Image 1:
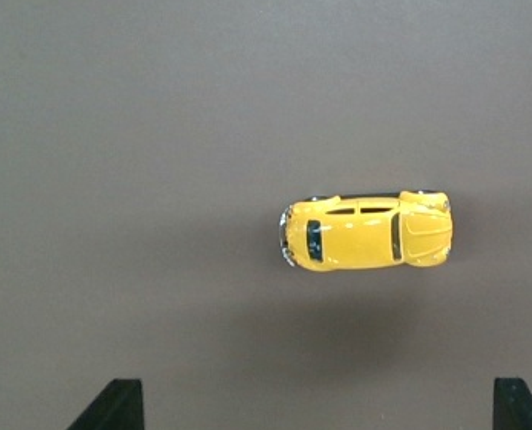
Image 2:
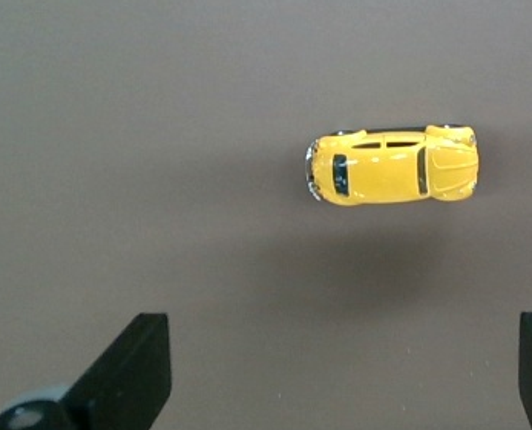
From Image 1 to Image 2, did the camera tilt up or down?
down
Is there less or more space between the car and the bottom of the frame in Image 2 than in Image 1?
more
